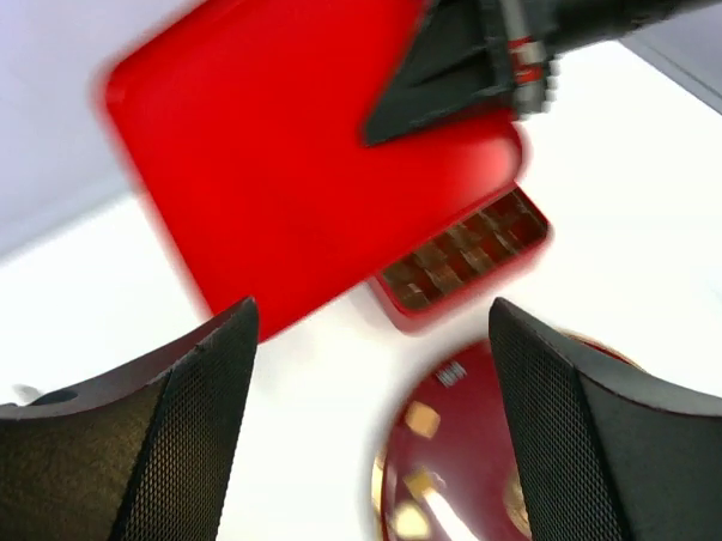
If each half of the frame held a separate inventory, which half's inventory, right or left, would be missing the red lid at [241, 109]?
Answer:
Right.
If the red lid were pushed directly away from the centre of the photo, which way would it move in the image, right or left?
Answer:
Left.
